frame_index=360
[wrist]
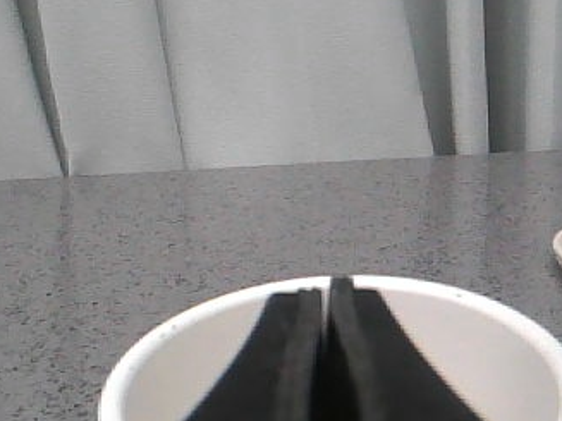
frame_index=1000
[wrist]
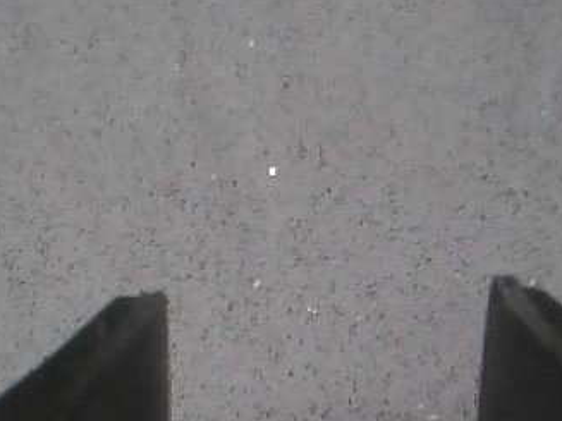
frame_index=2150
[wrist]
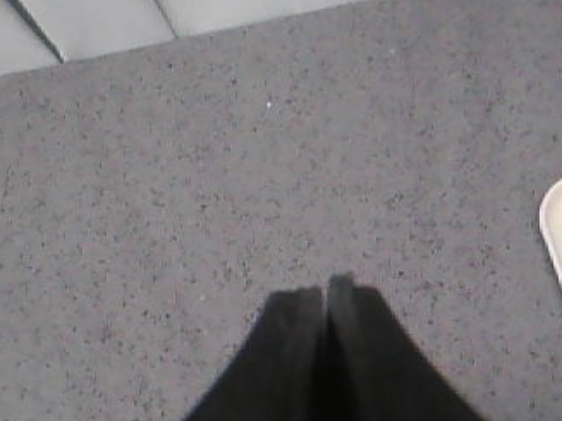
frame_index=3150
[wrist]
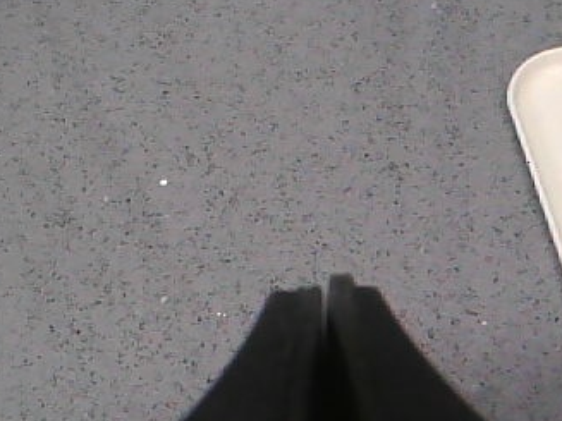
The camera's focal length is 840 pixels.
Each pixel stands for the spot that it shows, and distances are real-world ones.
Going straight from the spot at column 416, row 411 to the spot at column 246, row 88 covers 46 cm.
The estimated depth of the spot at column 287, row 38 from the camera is 54 cm.
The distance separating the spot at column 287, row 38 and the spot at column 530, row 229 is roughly 20 cm.
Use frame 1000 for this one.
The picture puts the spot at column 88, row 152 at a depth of 52 cm.
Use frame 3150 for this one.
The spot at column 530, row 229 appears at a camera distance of 45 cm.
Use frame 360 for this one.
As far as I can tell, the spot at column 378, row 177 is 59 cm from the camera.
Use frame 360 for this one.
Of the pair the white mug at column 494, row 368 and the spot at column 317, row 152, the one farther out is the spot at column 317, row 152.
